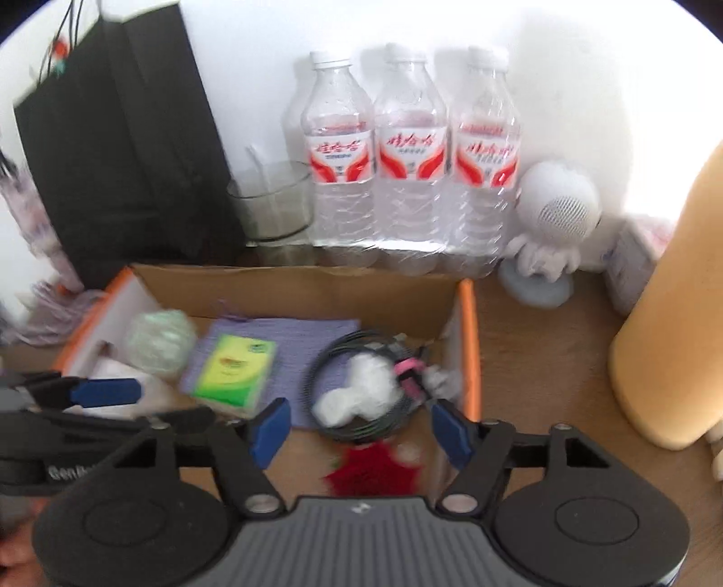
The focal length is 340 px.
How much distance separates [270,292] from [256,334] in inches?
1.59

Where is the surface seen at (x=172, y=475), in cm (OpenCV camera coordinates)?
(-4.2, 3.3, 6.0)

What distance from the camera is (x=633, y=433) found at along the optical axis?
0.203 metres

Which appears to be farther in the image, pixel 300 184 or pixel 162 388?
pixel 300 184

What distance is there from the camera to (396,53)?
0.209 metres

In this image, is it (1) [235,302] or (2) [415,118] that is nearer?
(2) [415,118]

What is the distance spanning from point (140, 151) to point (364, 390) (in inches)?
10.49

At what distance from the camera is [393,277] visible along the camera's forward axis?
0.807 feet

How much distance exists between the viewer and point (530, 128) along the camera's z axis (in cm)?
24.6

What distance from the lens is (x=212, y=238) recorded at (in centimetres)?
33.0

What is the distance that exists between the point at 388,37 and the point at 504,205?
7.33 inches

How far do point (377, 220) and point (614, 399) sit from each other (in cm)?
27.5

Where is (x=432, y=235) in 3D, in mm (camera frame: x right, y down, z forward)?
(66, -86, 307)

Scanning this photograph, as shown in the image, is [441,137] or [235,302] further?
[235,302]

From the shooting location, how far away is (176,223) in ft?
0.885

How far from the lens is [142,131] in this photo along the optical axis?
7.87 inches

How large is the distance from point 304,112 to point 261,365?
22.0 centimetres

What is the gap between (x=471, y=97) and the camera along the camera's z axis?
218 millimetres

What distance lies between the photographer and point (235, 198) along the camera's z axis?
291 millimetres

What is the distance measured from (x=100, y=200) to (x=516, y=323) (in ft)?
1.446

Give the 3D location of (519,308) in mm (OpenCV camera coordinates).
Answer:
(154, -17, 306)
